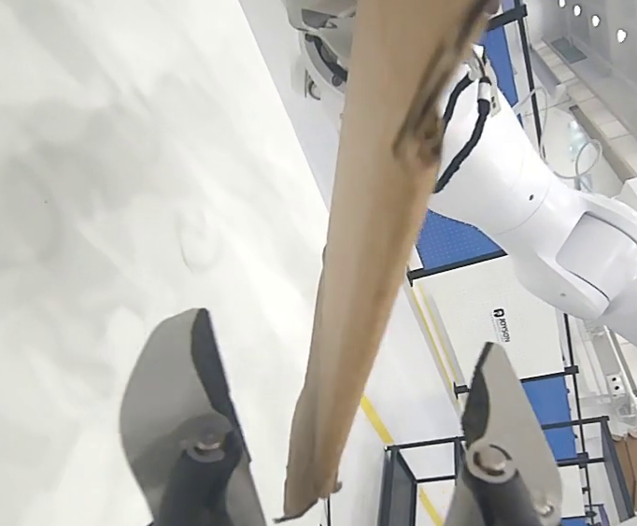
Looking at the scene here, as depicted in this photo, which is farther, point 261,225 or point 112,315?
point 261,225

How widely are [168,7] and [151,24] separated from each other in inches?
1.70

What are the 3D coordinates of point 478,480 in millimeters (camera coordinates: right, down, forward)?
(31, 41, 78)

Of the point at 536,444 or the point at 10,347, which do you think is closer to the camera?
the point at 536,444

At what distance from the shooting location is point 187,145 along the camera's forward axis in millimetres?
413

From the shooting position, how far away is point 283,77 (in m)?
2.432

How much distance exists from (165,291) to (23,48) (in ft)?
0.535

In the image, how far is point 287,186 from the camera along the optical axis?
584 millimetres

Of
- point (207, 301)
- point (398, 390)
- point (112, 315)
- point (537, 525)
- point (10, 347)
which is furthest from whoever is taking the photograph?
point (398, 390)

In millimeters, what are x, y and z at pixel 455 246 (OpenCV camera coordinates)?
(1050, -132, 3455)

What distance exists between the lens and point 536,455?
8.7 centimetres

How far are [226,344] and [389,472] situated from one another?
2079 millimetres

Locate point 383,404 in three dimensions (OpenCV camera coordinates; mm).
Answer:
(367, 798, 2459)

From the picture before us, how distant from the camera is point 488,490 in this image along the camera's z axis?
0.249 ft

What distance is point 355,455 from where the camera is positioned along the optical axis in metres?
1.974

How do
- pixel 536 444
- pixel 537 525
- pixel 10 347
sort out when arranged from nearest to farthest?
pixel 537 525 < pixel 536 444 < pixel 10 347

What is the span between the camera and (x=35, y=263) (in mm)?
251

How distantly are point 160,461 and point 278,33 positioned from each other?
2.706 metres

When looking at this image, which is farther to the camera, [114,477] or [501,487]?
[114,477]

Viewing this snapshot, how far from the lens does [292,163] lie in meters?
0.619

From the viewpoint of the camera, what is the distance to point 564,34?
20.928ft

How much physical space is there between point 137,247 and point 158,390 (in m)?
0.248

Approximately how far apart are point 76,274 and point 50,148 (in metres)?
0.075
